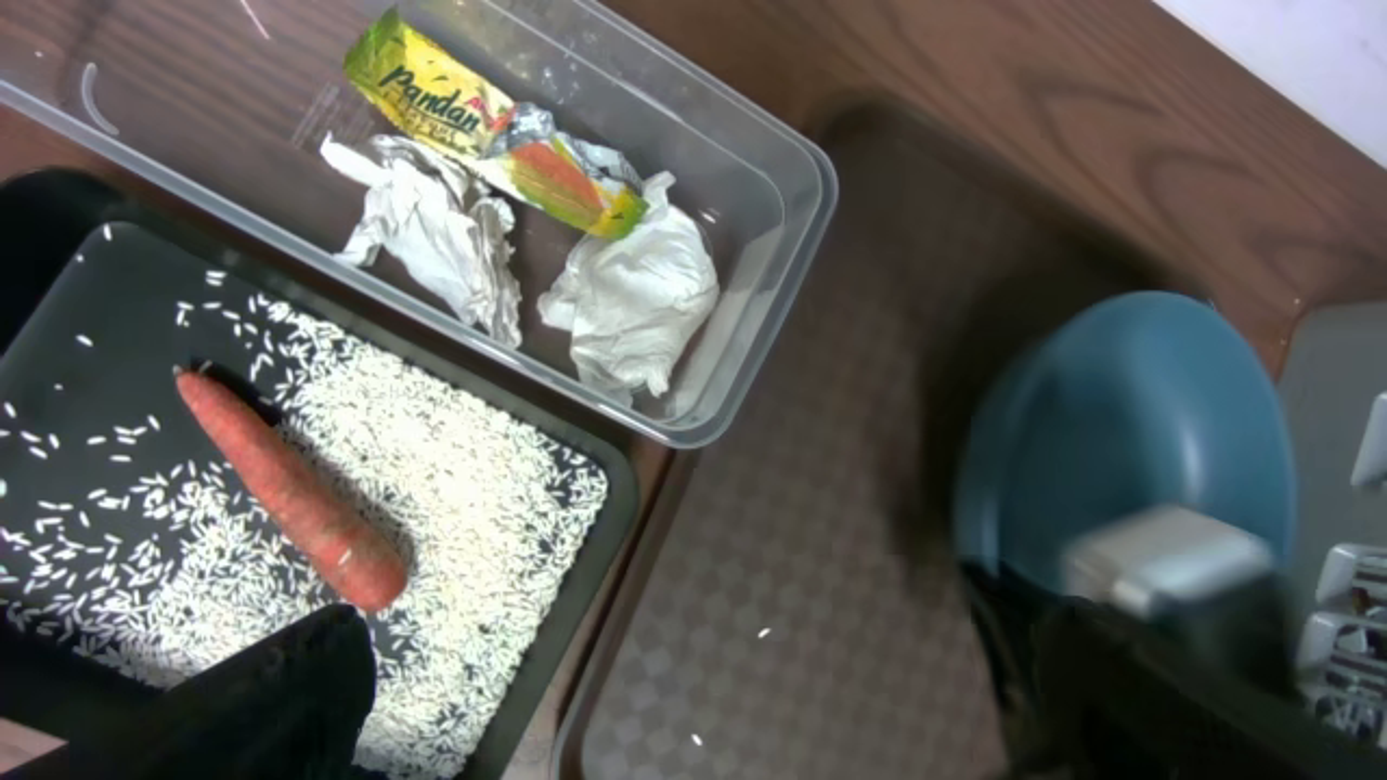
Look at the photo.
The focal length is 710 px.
If the black tray seen at x=66, y=694 were shoved to the left across the picture, would it head toward the middle or the edge?
(A) the edge
(B) the middle
A
Is the horizontal gap from the black tray seen at x=66, y=694 to the left edge bigger than half the image width?
(A) yes
(B) no
B
